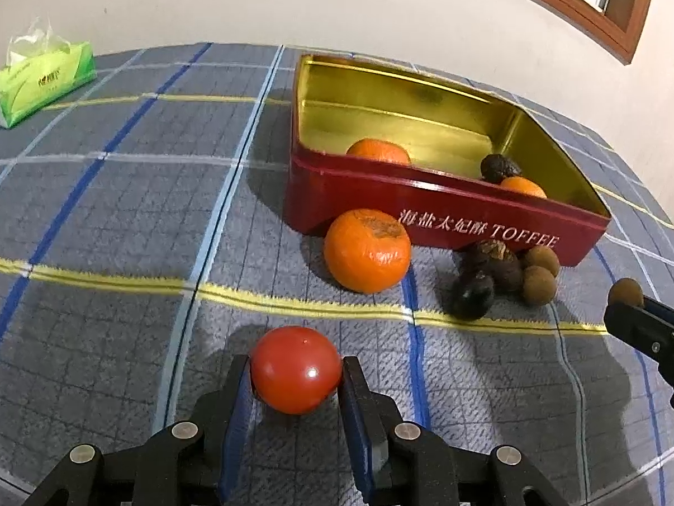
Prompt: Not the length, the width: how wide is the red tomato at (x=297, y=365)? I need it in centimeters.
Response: Edge to edge, the red tomato at (x=297, y=365) spans 3 cm.

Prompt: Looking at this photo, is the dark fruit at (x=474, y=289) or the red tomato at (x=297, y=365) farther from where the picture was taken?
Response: Between the dark fruit at (x=474, y=289) and the red tomato at (x=297, y=365), the object deeper in the scene is the dark fruit.

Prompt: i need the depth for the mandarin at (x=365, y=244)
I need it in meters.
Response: The z-distance from the camera to the mandarin at (x=365, y=244) is 0.15 m.

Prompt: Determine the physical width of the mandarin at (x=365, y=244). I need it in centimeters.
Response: From the image, the width of the mandarin at (x=365, y=244) is estimated at 4 cm.

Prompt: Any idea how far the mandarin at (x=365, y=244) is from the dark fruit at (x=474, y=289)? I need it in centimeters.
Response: From the mandarin at (x=365, y=244) to the dark fruit at (x=474, y=289) it is 6 cm.

